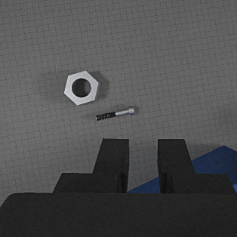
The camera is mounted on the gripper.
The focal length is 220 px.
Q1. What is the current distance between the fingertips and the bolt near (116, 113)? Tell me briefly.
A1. approx 161 mm

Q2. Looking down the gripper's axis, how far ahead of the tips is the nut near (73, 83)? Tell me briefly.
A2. Something like 154 mm.

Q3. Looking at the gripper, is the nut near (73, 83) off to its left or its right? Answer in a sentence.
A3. It's left for the nut near (73, 83).

